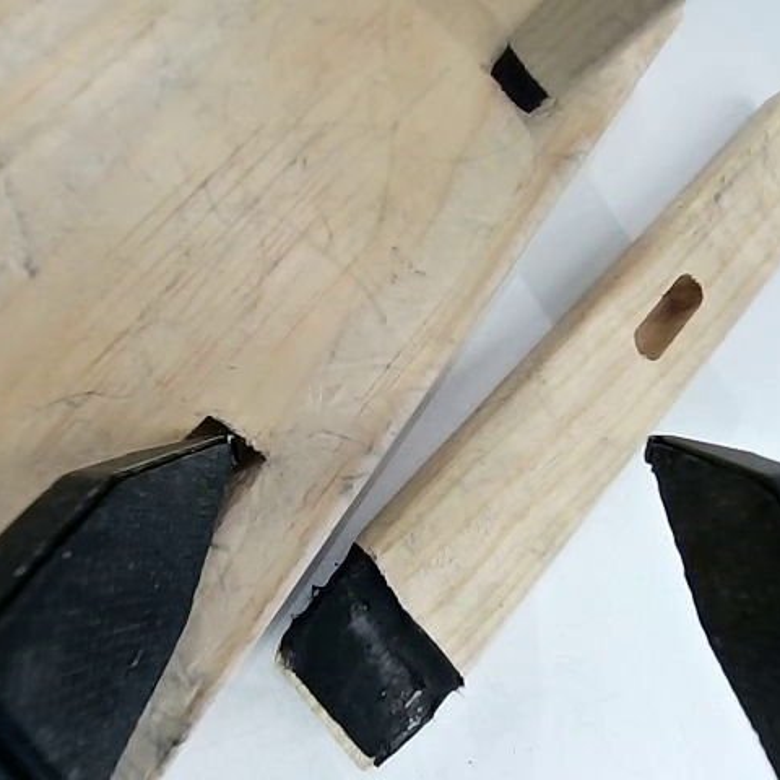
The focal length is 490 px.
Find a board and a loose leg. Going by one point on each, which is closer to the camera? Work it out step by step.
Board: at (145, 195), depth ~ 10.0 cm
Loose leg: at (615, 392), depth ~ 12.9 cm
Comparison: 10.0 < 12.9
Answer: board
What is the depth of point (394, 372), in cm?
10.9
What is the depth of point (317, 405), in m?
0.105
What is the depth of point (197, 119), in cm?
10.3
